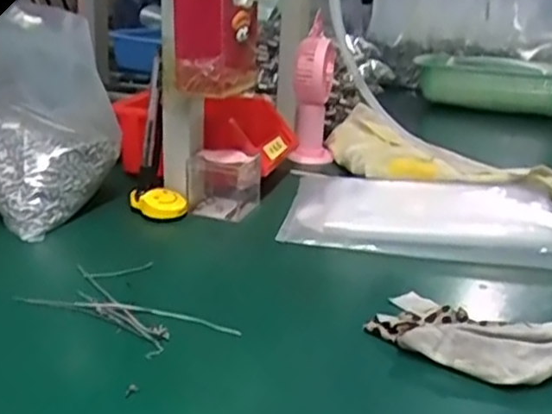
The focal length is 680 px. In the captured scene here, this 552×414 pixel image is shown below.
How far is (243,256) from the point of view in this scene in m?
0.596

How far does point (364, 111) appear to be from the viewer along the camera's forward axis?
0.907 meters

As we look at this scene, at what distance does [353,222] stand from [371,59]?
467 millimetres

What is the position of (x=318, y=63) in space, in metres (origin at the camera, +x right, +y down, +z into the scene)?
(0.050, -0.170, 0.798)

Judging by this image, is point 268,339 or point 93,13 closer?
point 268,339

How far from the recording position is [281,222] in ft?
2.101

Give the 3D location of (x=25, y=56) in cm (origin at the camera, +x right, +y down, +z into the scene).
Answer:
(-22.5, -13.5, 61.2)

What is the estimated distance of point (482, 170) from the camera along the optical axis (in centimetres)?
73.1

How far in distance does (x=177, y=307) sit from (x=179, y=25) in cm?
25.2

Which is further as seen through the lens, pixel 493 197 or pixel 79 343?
pixel 493 197

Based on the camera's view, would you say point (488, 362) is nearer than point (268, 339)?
Yes

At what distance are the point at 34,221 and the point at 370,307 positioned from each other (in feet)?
0.996

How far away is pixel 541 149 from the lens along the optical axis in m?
1.178

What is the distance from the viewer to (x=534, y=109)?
48.12 inches

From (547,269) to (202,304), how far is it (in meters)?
0.298

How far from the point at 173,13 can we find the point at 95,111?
11.4 centimetres

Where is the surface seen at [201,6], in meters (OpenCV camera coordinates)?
(-0.064, -0.173, 0.583)

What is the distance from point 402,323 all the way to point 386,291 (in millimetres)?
99

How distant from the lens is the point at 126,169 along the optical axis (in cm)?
73.9

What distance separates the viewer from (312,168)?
2.747 feet

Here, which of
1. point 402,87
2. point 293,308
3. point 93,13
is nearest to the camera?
point 293,308

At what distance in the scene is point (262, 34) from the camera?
3.280ft

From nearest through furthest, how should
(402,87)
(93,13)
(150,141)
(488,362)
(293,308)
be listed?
(488,362) < (293,308) < (150,141) < (93,13) < (402,87)
